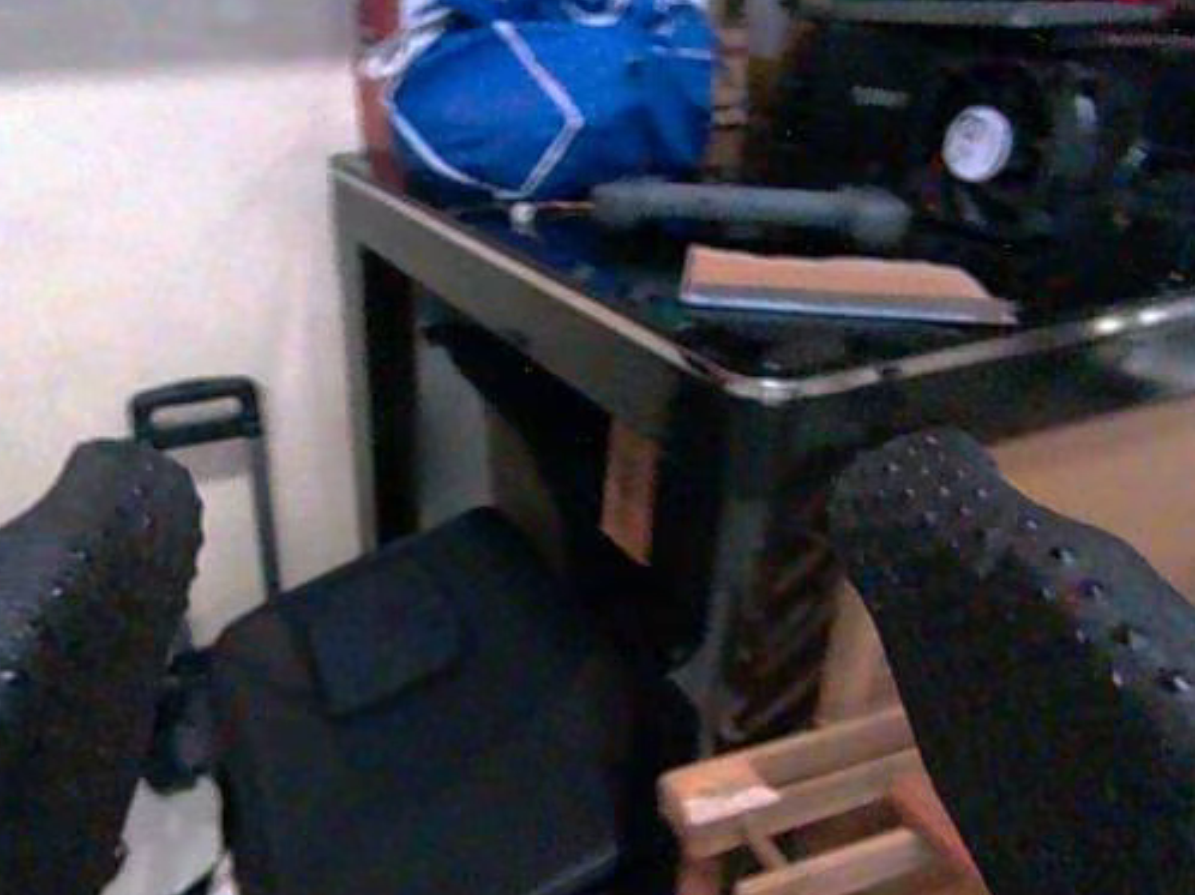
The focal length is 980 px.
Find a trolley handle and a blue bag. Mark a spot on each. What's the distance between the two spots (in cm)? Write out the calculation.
Trolley handle: at (200, 425), depth ≈ 100.6 cm
Blue bag: at (536, 63), depth ≈ 73.1 cm
Difference across the image ≈ 42.9 cm
Depth difference = 100.6 − 73.1 = 27.5 cm
Distance = √(difference across the image² + depth difference²) = √(42.9² + 27.5²) = 51.0 cm
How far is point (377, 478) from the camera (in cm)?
108.6
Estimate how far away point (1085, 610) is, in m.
0.07
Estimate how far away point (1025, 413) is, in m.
0.50
